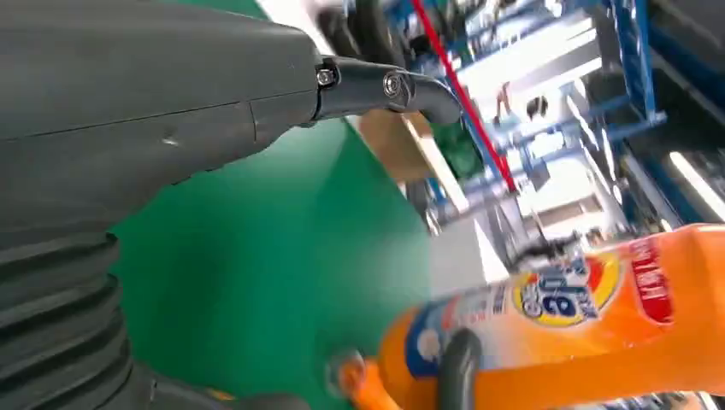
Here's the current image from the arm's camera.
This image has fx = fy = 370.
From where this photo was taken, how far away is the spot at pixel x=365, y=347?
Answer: 59.0 centimetres
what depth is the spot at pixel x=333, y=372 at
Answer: 50.4 centimetres
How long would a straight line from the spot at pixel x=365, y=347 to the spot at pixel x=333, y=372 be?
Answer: 9.7 centimetres
